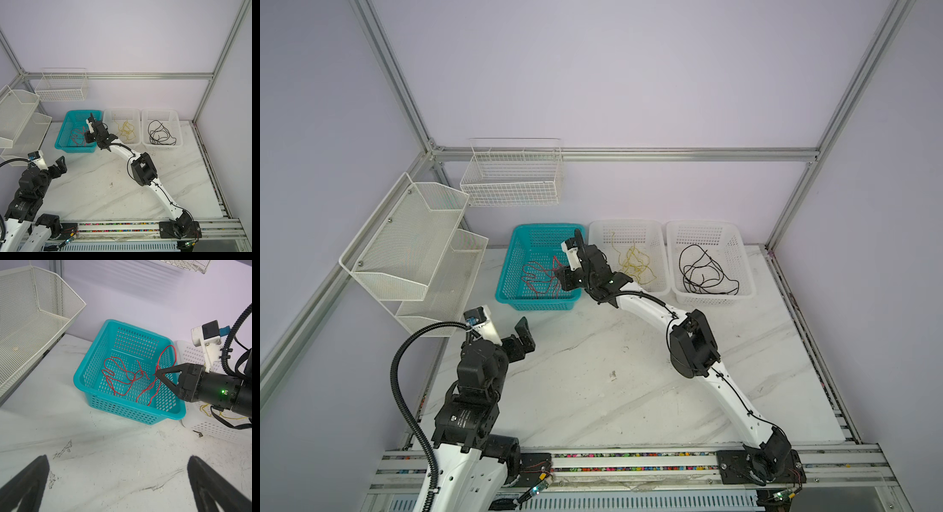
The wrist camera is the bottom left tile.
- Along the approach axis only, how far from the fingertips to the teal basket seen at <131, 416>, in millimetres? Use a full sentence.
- Along the gripper's pointing direction, the teal basket seen at <131, 416> lies ahead of the fingertips by 234 mm.
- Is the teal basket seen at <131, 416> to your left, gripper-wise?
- No
